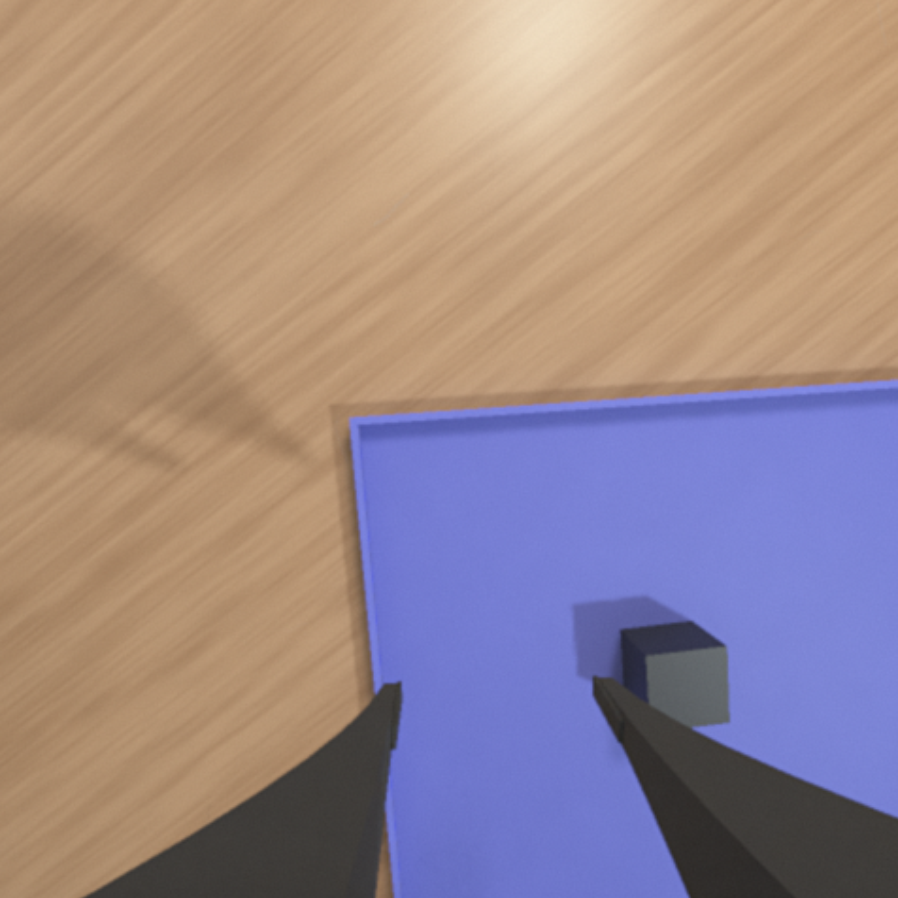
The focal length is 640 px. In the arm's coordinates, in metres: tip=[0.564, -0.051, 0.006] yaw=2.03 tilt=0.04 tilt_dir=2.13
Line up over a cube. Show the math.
Cube: pixel (678, 672)
Going straight down, the gripper lands at: (462, 574)
Error right in the image ≈ 0.065 m
Error up in the image ≈ -0.027 m
Image right, in the arm's axes = (cos(yaw), sin(yaw)) = (cos(2.03), sin(2.03)) = (-0.443, 0.896)
Image up, in the arm's axes = (-sin(yaw), cos(yaw)) = (-0.896, -0.443)
Move = error right × image right + error up × image up = 0.065 × (-0.443, 0.896) + (-0.027) × (-0.896, -0.443) = (-0.005, 0.070) m
Target = tip + move = (0.564, -0.051) + (-0.005, 0.070) = (0.559, 0.019) m
Length of the move = √((-0.005)² + 0.070²) = 0.070 m
Lined up to begin with (within 0.02 m)? 0.070 ≥ 0.02, so no
